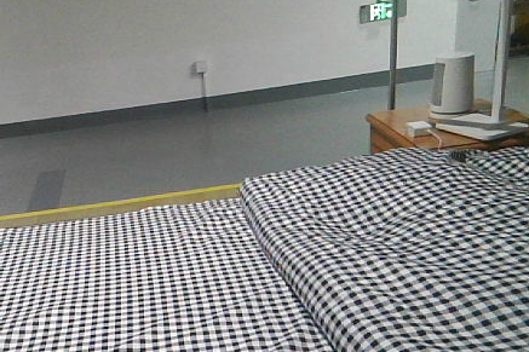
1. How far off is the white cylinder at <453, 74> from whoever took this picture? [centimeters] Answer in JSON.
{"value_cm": 184.4}
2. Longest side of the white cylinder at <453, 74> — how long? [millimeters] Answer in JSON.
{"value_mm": 183}
